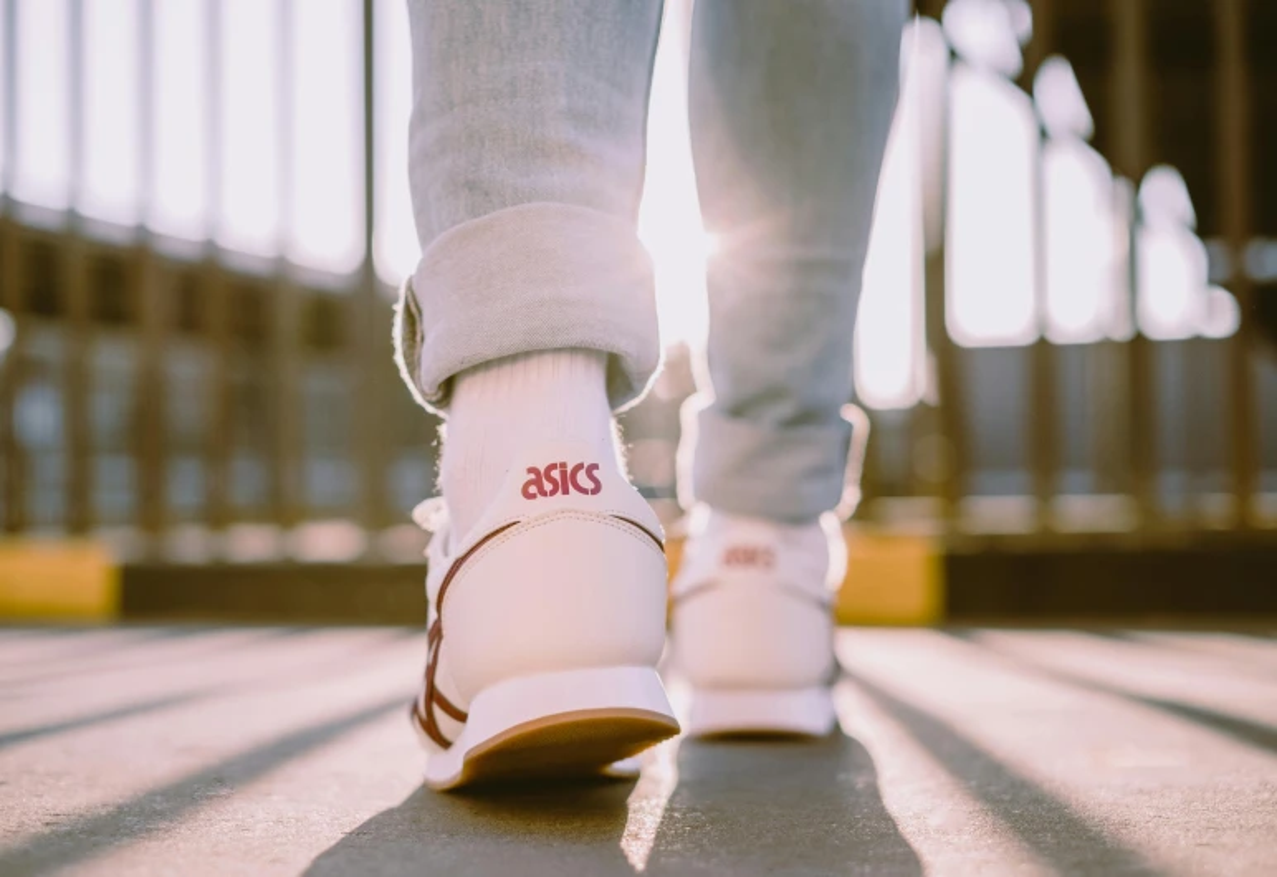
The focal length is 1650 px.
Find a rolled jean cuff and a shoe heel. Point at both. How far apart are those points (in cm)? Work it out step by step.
Rolled jean cuff: pixel (531, 300), depth: about 55.2 cm
Shoe heel: pixel (558, 727), depth: about 52.0 cm
Offset across the image: about 13.8 cm
Depth offset = 55.2 - 52.0 = 3.2 cm
Distance = sqrt(offset across the image^2 + depth offset^2) = sqrt(13.8^2 + 3.2^2) = 14.2 cm
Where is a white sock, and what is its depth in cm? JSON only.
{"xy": [518, 421], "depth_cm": 56.2}
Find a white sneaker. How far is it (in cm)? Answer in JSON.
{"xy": [546, 626], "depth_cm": 53.5}
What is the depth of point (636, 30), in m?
0.58
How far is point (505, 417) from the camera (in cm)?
56.5
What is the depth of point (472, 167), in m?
0.56
